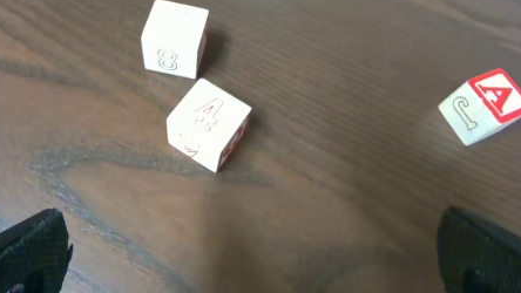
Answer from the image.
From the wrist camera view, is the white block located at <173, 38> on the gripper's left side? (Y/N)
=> Y
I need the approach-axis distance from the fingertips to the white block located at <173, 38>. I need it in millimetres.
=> Only counting the approach direction, the white block located at <173, 38> is forward of the fingertip plane by 119 millimetres.
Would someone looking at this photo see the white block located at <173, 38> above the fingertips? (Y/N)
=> Y.
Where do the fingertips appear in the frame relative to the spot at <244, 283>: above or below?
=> The fingertips appear above the spot at <244, 283> in the frame.
